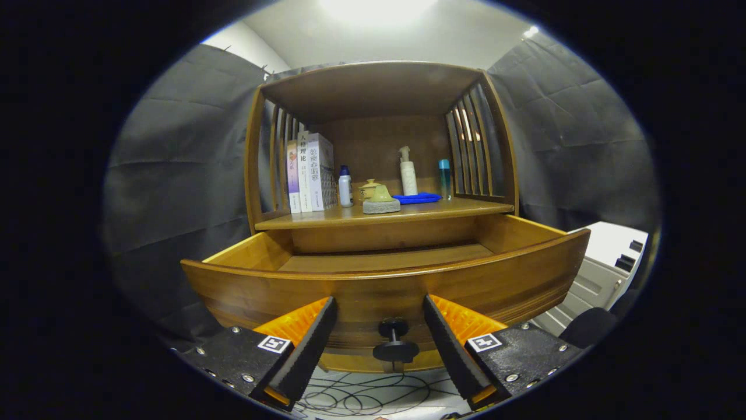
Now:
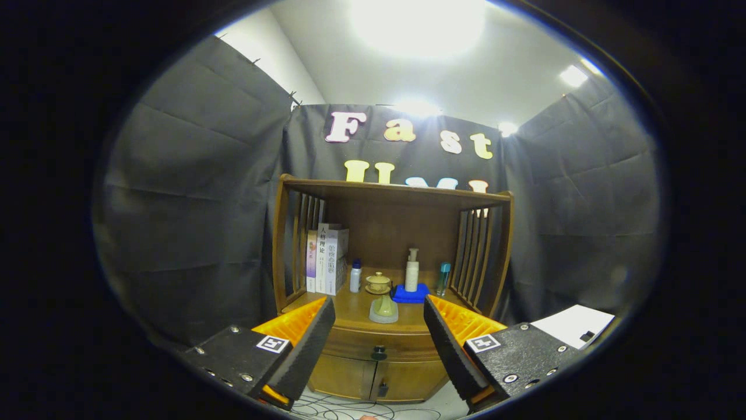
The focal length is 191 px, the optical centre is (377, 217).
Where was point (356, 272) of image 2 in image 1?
[345, 178]
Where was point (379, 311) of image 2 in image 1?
[375, 200]
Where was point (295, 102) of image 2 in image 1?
[267, 74]
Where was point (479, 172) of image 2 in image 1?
hidden
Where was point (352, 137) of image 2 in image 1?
hidden
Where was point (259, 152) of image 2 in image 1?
[237, 115]
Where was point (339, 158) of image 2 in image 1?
hidden
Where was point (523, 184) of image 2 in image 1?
[506, 110]
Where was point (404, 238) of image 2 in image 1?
[392, 148]
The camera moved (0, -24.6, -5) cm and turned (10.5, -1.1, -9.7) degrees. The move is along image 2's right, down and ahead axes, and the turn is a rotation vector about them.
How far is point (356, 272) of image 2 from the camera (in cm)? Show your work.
In image 1: (345, 178)
Lens distortion: too large to triangulate
Depth ≈ 60.4 cm
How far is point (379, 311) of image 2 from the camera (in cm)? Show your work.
In image 1: (375, 200)
Lens distortion: too large to triangulate
Depth ≈ 43.3 cm
